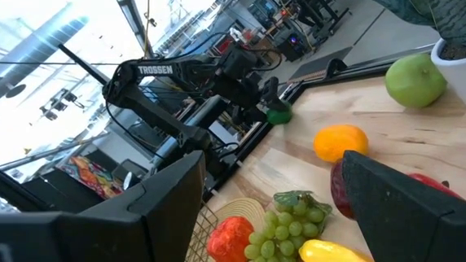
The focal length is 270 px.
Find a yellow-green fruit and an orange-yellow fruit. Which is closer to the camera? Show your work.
Yellow-green fruit: pixel (415, 80), depth ≈ 34.2 cm
Orange-yellow fruit: pixel (339, 138), depth ≈ 37.9 cm
Compare the depths: 34.2 < 37.9
Answer: yellow-green fruit
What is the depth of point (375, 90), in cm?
49.8
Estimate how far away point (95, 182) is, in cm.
337.6
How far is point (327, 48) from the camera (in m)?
4.538
